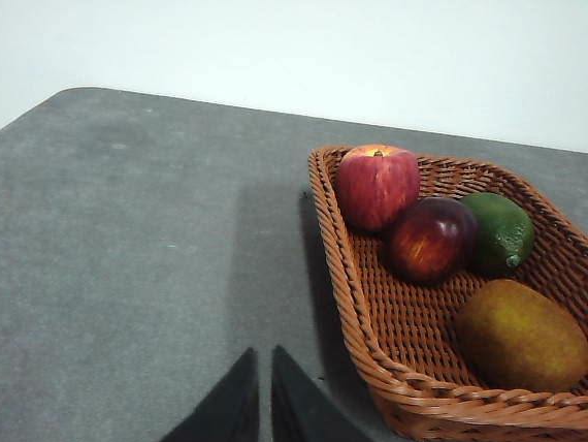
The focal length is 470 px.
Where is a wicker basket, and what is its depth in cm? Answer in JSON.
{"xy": [396, 322], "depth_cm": 31.0}
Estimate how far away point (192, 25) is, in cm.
63.6
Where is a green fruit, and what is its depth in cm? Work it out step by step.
Location: (524, 343)
Edges: (485, 379), (558, 306)
Size in pixels = √((558 - 485)² + (379 - 306)²) = 103 px
True size ≈ 5.8 cm
Distance = focal length · true size / size in pixels = 470 · 5.8 / 103 = 26.5 cm
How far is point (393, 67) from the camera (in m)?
0.666
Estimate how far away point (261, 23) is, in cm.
63.4
